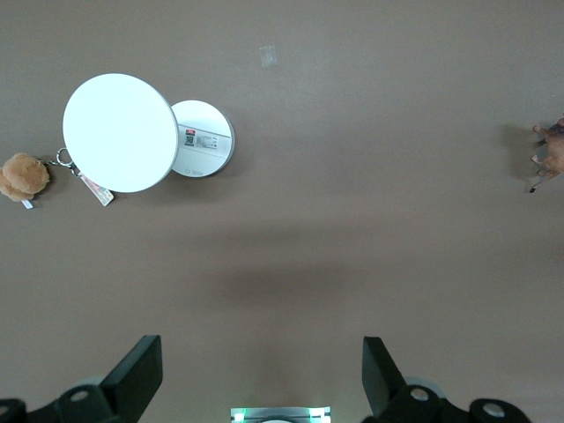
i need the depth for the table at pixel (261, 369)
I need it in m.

Around 0.645 metres

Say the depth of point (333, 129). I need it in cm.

Around 55.7 centimetres

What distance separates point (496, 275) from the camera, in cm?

Around 61.1 centimetres

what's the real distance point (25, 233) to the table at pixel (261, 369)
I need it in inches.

Around 19.1 inches

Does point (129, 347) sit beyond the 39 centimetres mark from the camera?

Yes

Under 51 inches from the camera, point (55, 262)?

Yes

